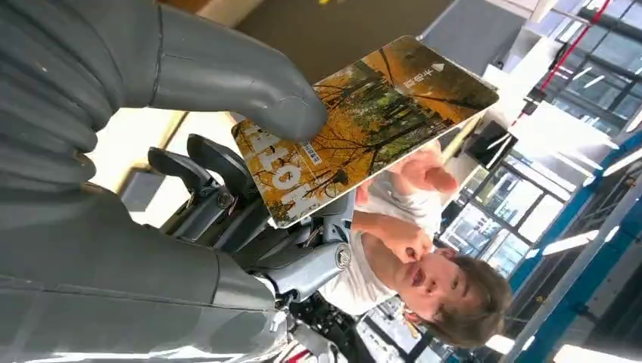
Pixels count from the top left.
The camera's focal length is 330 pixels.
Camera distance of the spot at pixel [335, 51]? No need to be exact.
~12 in

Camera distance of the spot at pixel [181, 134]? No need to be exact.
~18 in

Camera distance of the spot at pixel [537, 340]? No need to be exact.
~133 in

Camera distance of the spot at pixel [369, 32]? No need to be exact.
~12 in

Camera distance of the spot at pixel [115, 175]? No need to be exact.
~17 in

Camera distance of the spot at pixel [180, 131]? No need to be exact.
~18 in

